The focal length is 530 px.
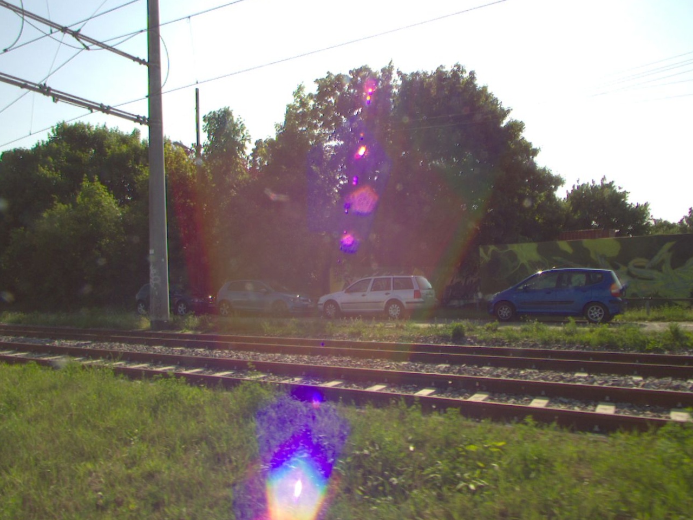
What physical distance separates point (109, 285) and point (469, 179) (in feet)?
69.3

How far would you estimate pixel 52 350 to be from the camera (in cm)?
1071

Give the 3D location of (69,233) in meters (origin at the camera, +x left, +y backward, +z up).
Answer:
(14.52, -27.43, 1.34)

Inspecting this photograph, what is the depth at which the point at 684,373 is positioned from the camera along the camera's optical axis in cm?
684

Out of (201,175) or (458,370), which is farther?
(201,175)

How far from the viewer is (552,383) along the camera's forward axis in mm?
6588

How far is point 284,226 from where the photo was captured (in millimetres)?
24014

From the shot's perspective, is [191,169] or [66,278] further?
[66,278]

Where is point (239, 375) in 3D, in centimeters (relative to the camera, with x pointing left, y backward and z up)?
(159, -778, -164)

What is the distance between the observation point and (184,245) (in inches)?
1058

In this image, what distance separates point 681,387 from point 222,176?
21944mm

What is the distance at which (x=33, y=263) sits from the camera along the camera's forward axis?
104 feet

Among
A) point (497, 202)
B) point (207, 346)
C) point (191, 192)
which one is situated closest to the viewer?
point (207, 346)

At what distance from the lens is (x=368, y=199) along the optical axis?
1327 inches

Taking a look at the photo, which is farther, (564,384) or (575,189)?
(575,189)

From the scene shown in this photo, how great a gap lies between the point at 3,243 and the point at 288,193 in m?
23.3

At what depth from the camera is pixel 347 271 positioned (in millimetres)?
25344

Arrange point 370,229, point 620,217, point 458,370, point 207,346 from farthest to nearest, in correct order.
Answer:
point 620,217
point 370,229
point 207,346
point 458,370

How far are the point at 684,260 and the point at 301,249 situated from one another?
15.7 metres

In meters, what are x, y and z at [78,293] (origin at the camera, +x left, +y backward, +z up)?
(15.15, -29.41, -1.81)

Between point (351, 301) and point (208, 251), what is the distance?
855cm

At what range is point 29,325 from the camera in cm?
1736

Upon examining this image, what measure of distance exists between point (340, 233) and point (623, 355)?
18172mm
